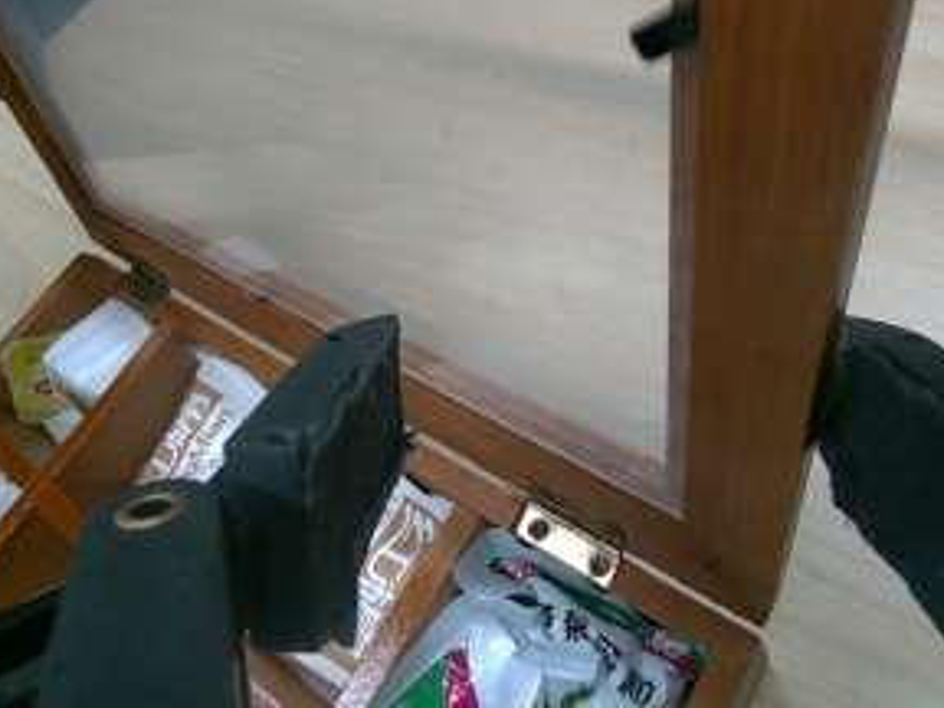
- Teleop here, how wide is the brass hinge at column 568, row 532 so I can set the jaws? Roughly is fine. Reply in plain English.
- The real width of the brass hinge at column 568, row 532 is roughly 0.01 metres.
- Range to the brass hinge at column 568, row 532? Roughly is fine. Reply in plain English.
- The z-distance from the camera to the brass hinge at column 568, row 532 is 0.15 metres.
